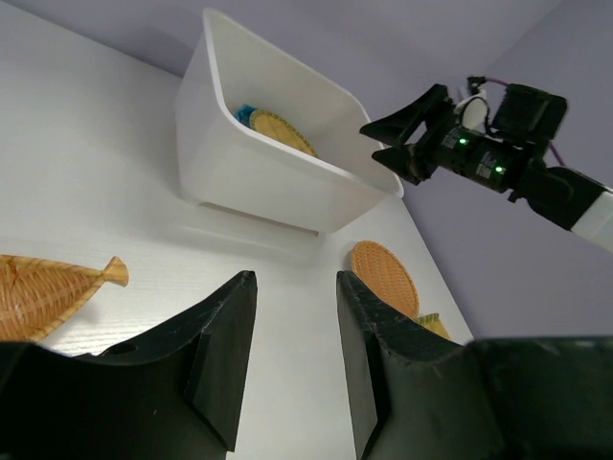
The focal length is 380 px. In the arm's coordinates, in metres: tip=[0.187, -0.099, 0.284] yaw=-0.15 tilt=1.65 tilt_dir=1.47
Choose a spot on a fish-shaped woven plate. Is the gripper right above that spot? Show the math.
Fish-shaped woven plate: pixel (43, 291)
Going straight down, the gripper lands at: (97, 444)
Offset right in the image ≈ -0.091 m
Offset up in the image ≈ 0.103 m
Image right, in the arm's axes = (cos(yaw), sin(yaw)) = (cos(-0.15), sin(-0.15)) = (0.989, -0.149)
Image up, in the arm's axes = (-sin(yaw), cos(yaw)) = (0.149, 0.989)
Move = offset right * image right + offset up * image up = -0.091 * (0.989, -0.149) + 0.103 * (0.149, 0.989) = (-0.075, 0.115) m
Target = tip + move = (0.187, -0.099) + (-0.075, 0.115) = (0.112, 0.016) m
Distance to move = sqrt((-0.075)^2 + 0.115^2) = 0.137 m
Lined up (within 0.02 m)? 0.137 >= 0.02, so no
